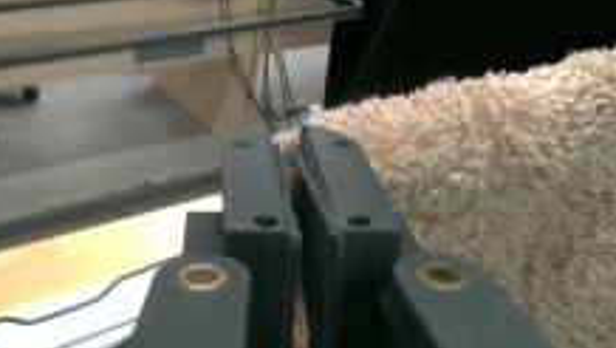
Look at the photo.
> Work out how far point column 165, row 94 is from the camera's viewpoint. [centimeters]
221.5 centimeters
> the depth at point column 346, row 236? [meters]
0.077 meters
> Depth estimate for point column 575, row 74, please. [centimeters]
15.8 centimeters
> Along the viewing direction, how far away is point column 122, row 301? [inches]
17.9 inches
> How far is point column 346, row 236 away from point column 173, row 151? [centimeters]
184.7 centimeters
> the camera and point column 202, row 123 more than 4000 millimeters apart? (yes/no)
no
